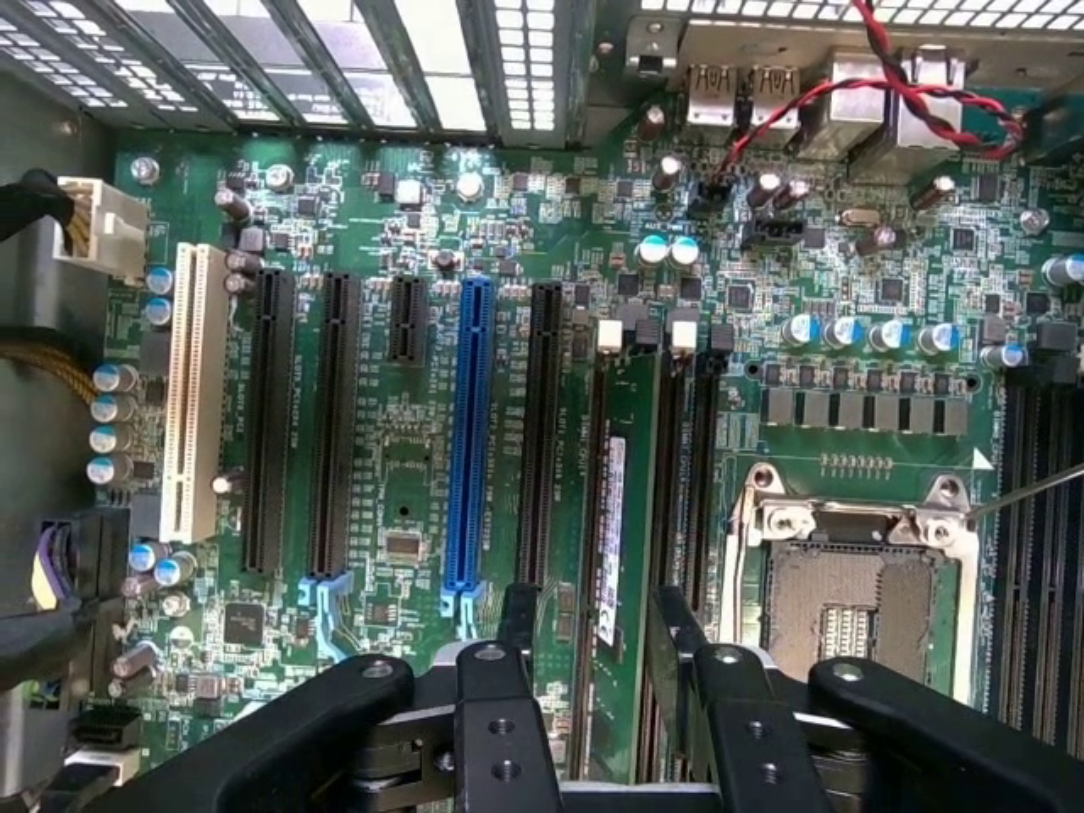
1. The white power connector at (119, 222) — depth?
~18.6 centimeters.
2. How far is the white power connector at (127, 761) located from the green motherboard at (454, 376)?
~15.1 centimeters.
